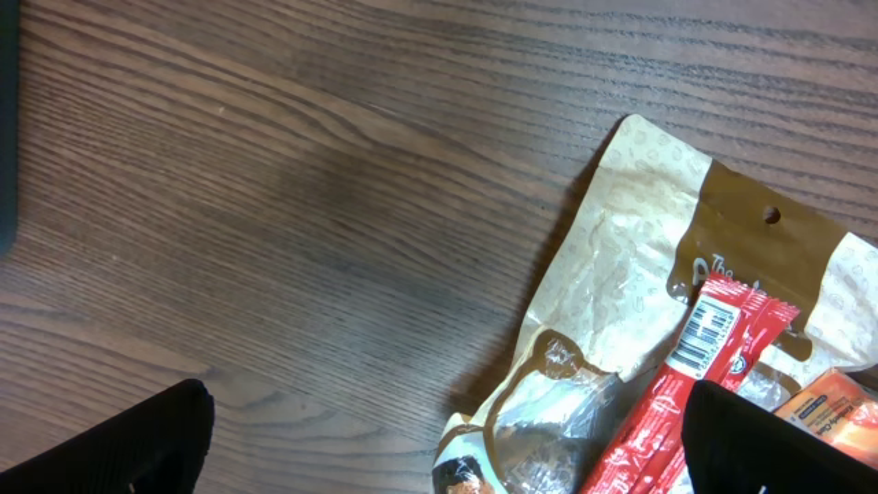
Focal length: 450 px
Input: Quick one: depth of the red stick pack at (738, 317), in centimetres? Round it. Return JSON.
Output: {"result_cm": 17}
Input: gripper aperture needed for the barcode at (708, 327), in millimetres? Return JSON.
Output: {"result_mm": 15}
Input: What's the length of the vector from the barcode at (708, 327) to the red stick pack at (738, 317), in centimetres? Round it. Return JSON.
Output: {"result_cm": 1}
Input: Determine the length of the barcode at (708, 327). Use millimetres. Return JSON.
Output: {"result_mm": 32}
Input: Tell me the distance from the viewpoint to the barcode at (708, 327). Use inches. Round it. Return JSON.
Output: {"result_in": 7}
